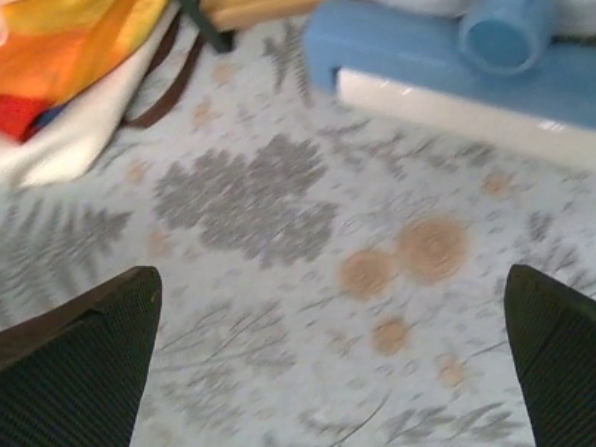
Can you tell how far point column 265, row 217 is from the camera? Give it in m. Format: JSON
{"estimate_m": 0.373}

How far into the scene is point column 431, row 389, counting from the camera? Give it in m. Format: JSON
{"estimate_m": 0.310}

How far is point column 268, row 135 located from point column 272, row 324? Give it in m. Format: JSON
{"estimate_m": 0.127}

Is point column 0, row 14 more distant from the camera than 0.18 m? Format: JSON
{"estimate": true}

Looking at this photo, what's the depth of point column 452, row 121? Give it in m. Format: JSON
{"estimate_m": 0.329}

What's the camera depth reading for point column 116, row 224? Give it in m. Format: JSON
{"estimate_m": 0.408}

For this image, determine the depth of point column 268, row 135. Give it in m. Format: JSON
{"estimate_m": 0.393}

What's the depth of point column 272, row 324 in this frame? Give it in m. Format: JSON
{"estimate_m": 0.350}

